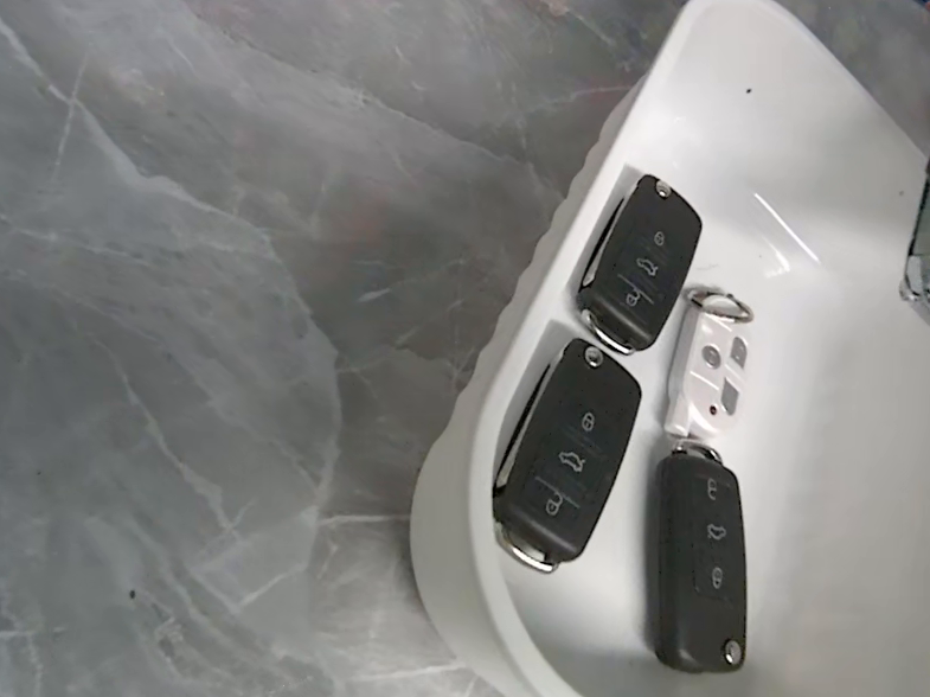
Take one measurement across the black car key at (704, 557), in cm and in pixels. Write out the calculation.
Real size ≈ 3.3 cm
Opposite edges: (649, 557), (744, 557)
Apparent size = 744 - 649 = 95 px
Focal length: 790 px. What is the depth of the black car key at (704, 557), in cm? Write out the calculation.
Depth = focal length × real size / apparent size = 790 × 3.3 / 95 = 27.4 cm
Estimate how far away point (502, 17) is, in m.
0.312
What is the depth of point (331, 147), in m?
0.252
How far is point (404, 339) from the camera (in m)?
0.245
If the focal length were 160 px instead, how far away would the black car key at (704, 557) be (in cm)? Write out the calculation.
Depth = focal length × real size / apparent size = 160 × 3.3 / 95 = 5.6 cm
